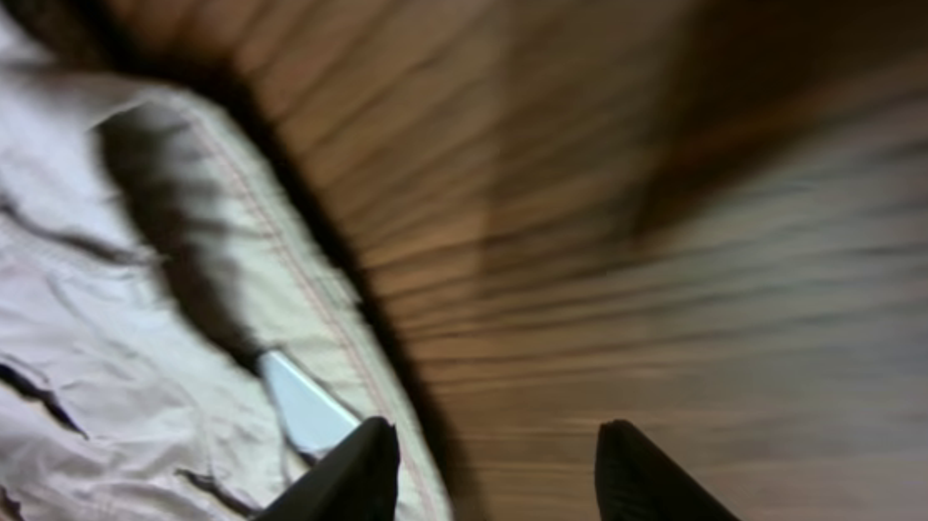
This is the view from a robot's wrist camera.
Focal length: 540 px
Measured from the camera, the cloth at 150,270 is 6in away.
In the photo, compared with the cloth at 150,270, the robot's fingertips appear lower.
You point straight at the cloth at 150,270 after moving 4in to the left and 0in up.
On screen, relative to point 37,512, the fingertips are higher.
